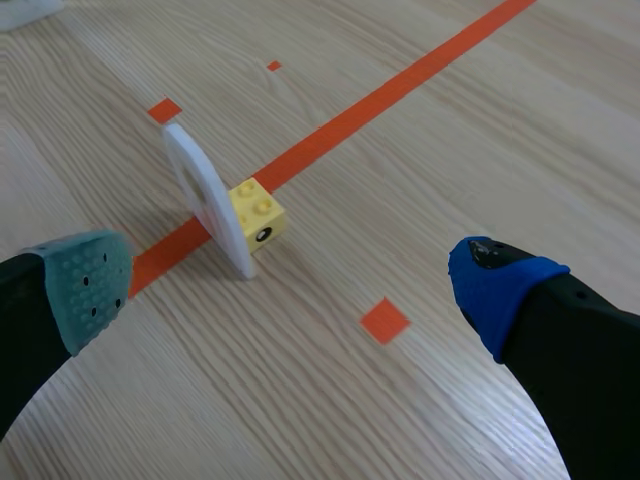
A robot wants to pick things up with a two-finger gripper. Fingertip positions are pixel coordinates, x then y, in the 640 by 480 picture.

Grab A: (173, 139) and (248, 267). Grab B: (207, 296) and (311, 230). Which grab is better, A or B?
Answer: A

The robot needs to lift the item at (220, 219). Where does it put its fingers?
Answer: [[179, 214], [239, 180]]

